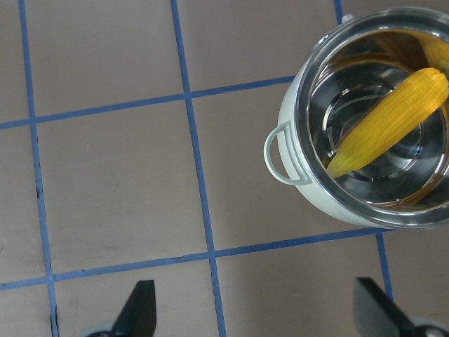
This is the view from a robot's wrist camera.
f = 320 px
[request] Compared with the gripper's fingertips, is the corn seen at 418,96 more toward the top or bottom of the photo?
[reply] Top.
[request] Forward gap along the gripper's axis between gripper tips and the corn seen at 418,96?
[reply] 23.5cm.
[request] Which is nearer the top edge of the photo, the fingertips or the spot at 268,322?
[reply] The fingertips.
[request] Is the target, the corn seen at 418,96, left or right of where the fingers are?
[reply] Right.
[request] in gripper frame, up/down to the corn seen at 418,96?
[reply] 12.0cm up.
